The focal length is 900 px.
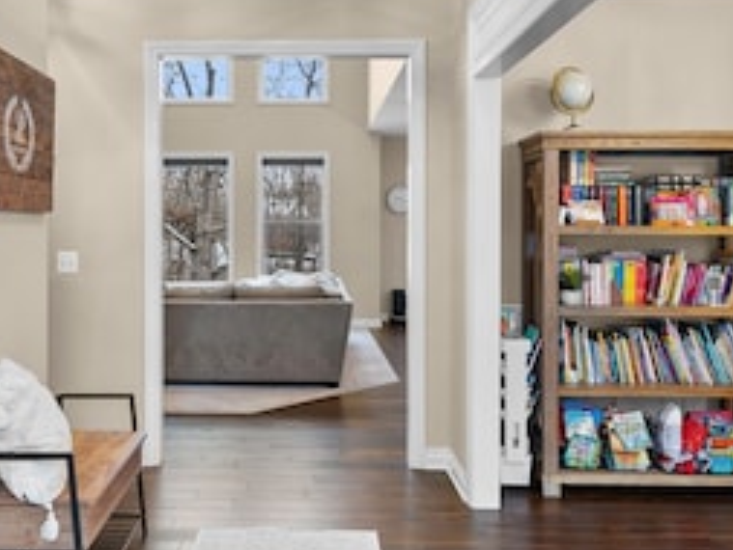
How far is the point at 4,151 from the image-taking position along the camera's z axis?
307 centimetres

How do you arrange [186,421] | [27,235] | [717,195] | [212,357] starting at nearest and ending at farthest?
[27,235] < [717,195] < [186,421] < [212,357]

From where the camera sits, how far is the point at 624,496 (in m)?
4.58

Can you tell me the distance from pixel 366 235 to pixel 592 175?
24.1ft

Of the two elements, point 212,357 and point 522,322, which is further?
point 212,357

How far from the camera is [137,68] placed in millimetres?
4777

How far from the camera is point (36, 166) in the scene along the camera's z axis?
339 centimetres

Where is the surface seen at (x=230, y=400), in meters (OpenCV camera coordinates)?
(-1.01, 0.91, 6.61)

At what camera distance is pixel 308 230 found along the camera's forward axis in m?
11.8

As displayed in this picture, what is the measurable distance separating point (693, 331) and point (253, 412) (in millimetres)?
2931

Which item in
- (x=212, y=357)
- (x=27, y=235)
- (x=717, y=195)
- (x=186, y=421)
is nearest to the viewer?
(x=27, y=235)

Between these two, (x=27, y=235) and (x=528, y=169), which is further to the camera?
(x=528, y=169)

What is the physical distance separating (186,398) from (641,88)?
3791 millimetres

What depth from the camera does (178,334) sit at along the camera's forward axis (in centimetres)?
720

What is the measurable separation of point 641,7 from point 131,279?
3096 millimetres

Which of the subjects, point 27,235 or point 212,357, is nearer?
point 27,235

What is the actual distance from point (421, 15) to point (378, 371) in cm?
397

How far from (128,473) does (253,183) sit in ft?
27.7

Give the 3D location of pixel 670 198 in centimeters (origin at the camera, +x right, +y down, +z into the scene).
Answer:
(148, -39, 459)

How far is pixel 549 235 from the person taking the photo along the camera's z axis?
4.48 m

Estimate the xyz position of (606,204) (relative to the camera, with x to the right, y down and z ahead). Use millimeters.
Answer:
(1174, -363, 4581)

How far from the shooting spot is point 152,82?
15.8 ft

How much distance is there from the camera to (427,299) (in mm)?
4932
